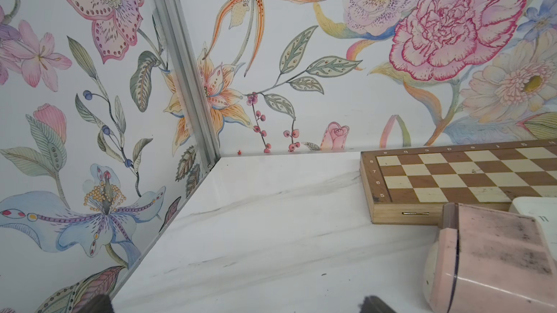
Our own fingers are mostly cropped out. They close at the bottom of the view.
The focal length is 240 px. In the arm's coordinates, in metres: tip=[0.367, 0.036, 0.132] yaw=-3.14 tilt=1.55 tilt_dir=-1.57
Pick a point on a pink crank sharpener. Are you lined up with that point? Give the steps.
Pink crank sharpener: at (494, 285)
Where the gripper would land if lowered vertically: below the image
Gap right in the image ≈ 0.157 m
Gap up in the image ≈ 0.052 m
Image right, in the arm's axes = (cos(yaw), sin(yaw)) = (cos(-3.14), sin(-3.14)) = (-1.000, -0.002)
Image up, in the arm's axes = (-sin(yaw), cos(yaw)) = (0.002, -1.000)
Move = gap right × image right + gap up × image up = 0.157 × (-1.000, -0.002) + 0.052 × (0.002, -1.000) = (-0.157, -0.052) m
Target = tip + move = (0.367, 0.036) + (-0.157, -0.052) = (0.210, -0.016) m
Distance to move = √((-0.157)² + (-0.052)²) = 0.165 m
Lined up (within 0.02 m)? 0.165 ≥ 0.02, so no
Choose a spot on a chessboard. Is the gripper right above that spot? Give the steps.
Chessboard: at (482, 174)
Where the gripper would land if lowered vertically: below the image
Gap right in the image ≈ 0.259 m
Gap up in the image ≈ 0.184 m
Image right, in the arm's axes = (cos(yaw), sin(yaw)) = (cos(-3.14), sin(-3.14)) = (-1.000, -0.002)
Image up, in the arm's axes = (-sin(yaw), cos(yaw)) = (0.002, -1.000)
Move = gap right × image right + gap up × image up = 0.259 × (-1.000, -0.002) + 0.184 × (0.002, -1.000) = (-0.259, -0.185) m
Target = tip + move = (0.367, 0.036) + (-0.259, -0.185) = (0.108, -0.149) m
Distance to move = √((-0.259)² + (-0.185)²) = 0.318 m
Lined up (within 0.02 m)? 0.318 ≥ 0.02, so no
